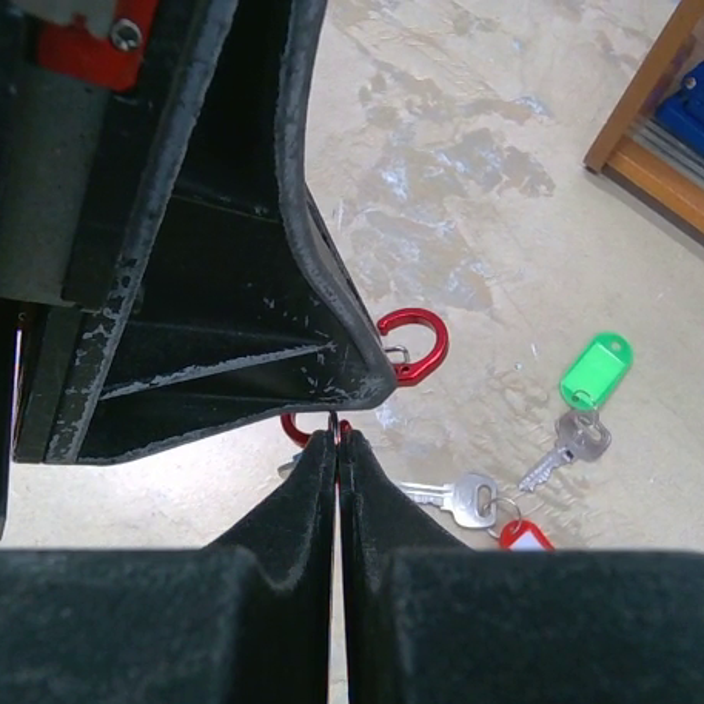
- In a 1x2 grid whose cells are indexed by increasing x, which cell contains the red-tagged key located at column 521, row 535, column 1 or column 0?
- Column 1.
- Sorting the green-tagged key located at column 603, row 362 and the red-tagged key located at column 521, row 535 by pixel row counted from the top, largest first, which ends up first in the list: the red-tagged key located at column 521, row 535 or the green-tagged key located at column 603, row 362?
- The red-tagged key.
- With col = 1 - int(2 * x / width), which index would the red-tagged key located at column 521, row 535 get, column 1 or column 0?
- Column 0.
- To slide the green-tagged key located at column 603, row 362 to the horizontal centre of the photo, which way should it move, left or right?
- Left.
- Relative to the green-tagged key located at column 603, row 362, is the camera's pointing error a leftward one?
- Yes.
